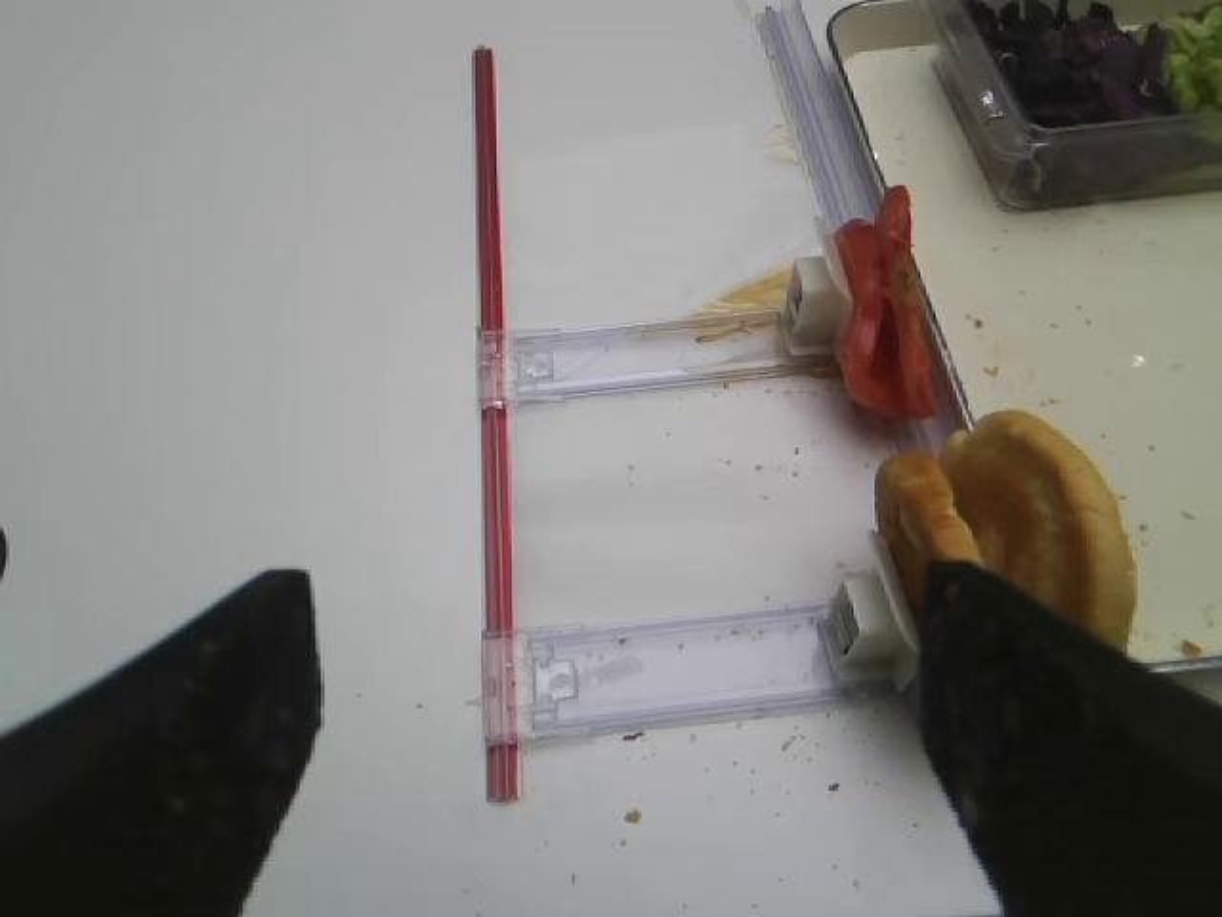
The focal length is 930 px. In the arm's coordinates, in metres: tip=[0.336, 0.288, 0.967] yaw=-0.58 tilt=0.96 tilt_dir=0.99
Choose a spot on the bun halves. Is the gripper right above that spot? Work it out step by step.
Bun halves: at (1012, 518)
Spot straight below the gripper: (618, 876)
Error right in the image ~ 0.119 m
Error up in the image ~ 0.085 m
Image right, in the arm's axes = (cos(yaw), sin(yaw)) = (cos(-0.58), sin(-0.58)) = (0.836, -0.548)
Image up, in the arm's axes = (-sin(yaw), cos(yaw)) = (0.548, 0.836)
Move = error right * image right + error up * image up = 0.119 * (0.836, -0.548) + 0.085 * (0.548, 0.836) = (0.146, 0.006) m
New position = tip + move = (0.336, 0.288) + (0.146, 0.006) = (0.482, 0.294) m
Length of the move = sqrt(0.146**2 + 0.006**2) = 0.146 m
Lined up (within 0.02 m)? 0.146 >= 0.02, so no
